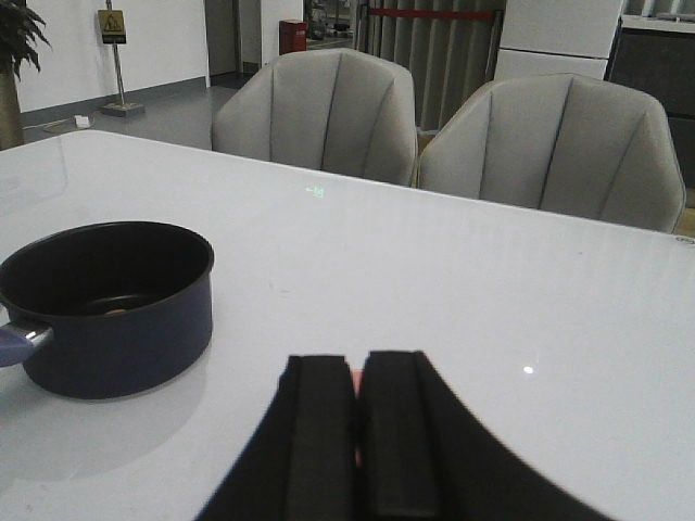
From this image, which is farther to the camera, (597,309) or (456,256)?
(456,256)

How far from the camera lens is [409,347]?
0.518 meters

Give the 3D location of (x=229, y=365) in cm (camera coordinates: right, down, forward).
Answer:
(-10.3, 10.5, 47.9)

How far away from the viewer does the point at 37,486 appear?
14.15 inches

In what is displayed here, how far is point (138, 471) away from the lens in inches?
14.79

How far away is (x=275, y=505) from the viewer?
0.070 metres

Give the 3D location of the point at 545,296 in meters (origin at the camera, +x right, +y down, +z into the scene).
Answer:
(0.231, 0.056, 0.616)

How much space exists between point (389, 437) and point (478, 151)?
1082 millimetres

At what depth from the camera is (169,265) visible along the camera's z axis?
551mm

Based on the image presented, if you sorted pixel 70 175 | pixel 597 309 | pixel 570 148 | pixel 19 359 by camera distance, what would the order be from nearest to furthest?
pixel 19 359 → pixel 597 309 → pixel 70 175 → pixel 570 148

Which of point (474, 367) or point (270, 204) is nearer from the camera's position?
point (474, 367)

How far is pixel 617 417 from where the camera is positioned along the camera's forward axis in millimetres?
449

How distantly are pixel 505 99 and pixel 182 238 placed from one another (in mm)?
808

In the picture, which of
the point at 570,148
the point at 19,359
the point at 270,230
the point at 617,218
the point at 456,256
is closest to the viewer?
the point at 19,359

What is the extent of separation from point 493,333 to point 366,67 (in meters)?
0.827

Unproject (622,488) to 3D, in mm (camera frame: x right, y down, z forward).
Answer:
(198, 172, 385)

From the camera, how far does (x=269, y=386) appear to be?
18.02 inches

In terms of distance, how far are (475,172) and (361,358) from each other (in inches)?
28.30

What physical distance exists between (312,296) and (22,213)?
456mm

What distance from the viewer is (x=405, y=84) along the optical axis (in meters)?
1.165

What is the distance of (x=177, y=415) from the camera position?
16.70 inches

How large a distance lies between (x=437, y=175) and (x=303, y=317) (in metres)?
0.625

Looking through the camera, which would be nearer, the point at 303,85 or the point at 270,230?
the point at 270,230
